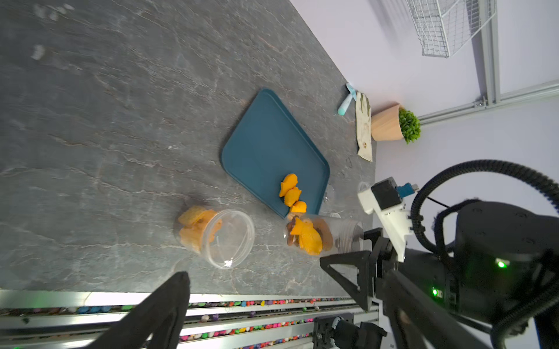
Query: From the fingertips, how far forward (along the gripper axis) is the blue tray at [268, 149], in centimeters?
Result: 35.0cm
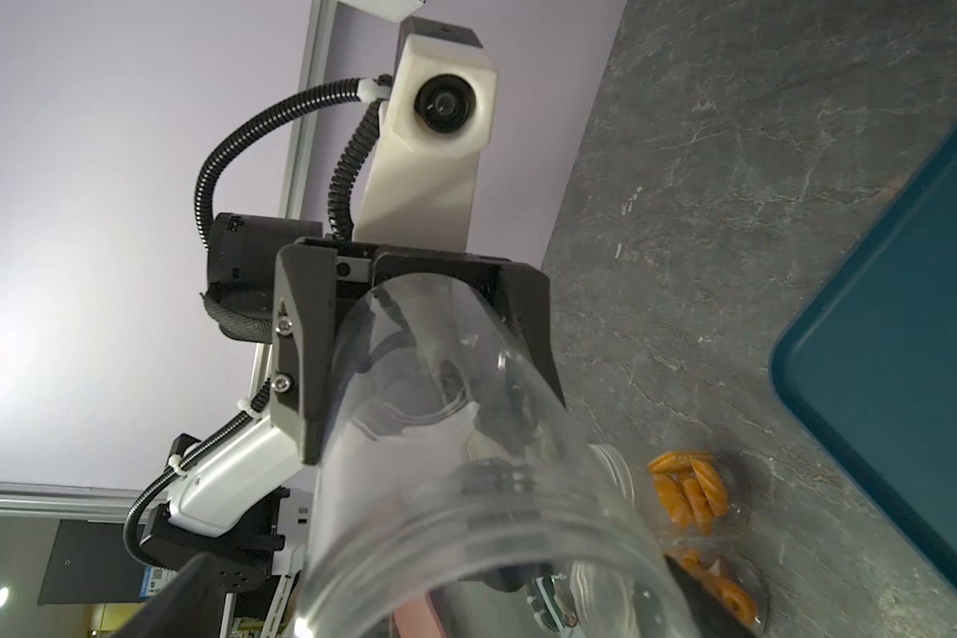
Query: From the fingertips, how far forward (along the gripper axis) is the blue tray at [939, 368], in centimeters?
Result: 17.4cm
